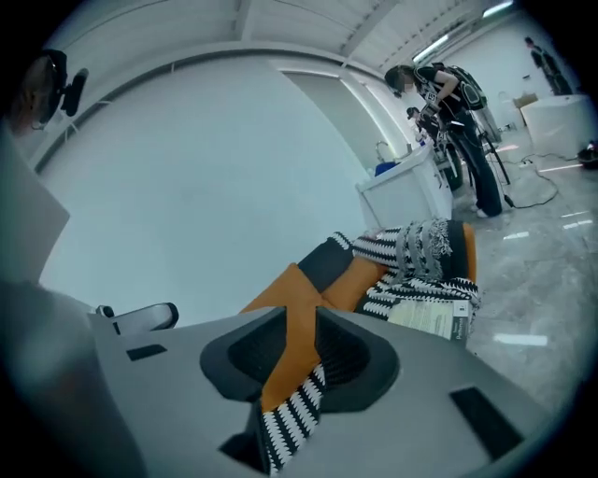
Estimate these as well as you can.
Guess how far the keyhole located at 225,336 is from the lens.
I'd need a view that shows the keyhole, and this one doesn't.
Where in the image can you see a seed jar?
I can't answer that: there isn't a seed jar in the photo.
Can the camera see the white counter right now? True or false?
true
